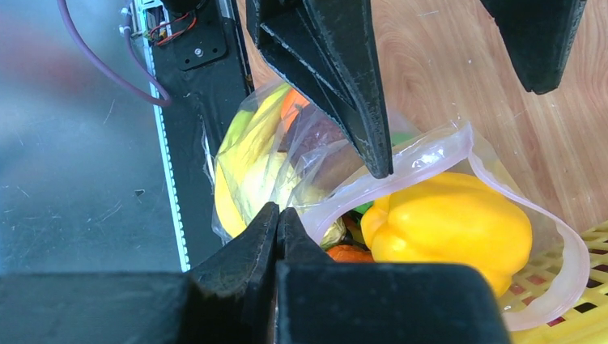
Query: Is it more than 65cm from the camera to the spot at pixel (x=87, y=110)?
Result: No
Query: Is it the spot at pixel (x=486, y=18) or the spot at pixel (x=5, y=133) that's closer to the camera?
Result: The spot at pixel (x=486, y=18)
Query: For this image, is the camera closer to the spot at pixel (x=567, y=66) or not, when compared with the spot at pixel (x=125, y=2)?
Result: Yes
Query: What distance is there between the spot at pixel (x=125, y=2) and the spot at pixel (x=567, y=66)? A rough figure will do.
Result: 55cm
Query: The spot at pixel (x=423, y=87) vs the spot at pixel (x=19, y=102), which is nearer the lens?
Result: The spot at pixel (x=423, y=87)
